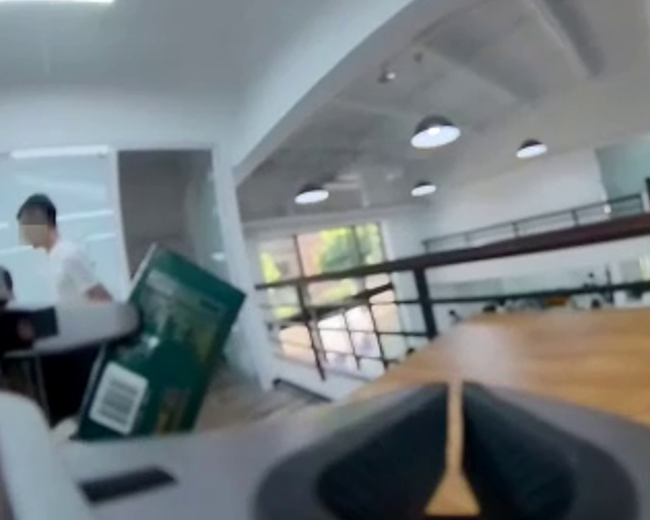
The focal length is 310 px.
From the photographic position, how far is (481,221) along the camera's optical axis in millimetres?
6617

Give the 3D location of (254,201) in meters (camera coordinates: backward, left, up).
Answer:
(-6.203, 1.364, 1.094)

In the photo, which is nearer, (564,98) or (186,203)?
(186,203)

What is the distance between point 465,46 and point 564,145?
129.58 inches

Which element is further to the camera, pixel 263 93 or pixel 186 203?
pixel 186 203

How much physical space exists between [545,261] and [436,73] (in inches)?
172.75

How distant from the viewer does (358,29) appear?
147.8 centimetres

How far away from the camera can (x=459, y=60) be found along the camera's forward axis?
153.33 inches

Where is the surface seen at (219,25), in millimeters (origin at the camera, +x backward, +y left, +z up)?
(-3025, 1333, 2422)

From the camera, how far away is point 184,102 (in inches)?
121.29

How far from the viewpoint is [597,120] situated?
4.101 meters

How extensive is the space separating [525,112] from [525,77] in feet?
3.960

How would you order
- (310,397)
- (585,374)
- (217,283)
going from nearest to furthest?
(217,283) → (585,374) → (310,397)

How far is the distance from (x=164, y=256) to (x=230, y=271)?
9.737ft

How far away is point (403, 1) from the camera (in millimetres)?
1180

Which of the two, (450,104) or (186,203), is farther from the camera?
(450,104)

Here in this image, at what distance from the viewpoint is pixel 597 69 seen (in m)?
3.733

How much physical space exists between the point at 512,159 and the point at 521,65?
2324 millimetres

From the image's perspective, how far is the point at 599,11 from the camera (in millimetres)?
2326

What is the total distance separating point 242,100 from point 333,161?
3872 mm

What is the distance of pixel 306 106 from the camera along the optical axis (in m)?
2.151

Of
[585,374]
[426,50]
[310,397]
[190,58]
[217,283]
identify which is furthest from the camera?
[426,50]

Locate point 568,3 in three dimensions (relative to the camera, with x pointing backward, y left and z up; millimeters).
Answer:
(-2364, -2813, 3431)
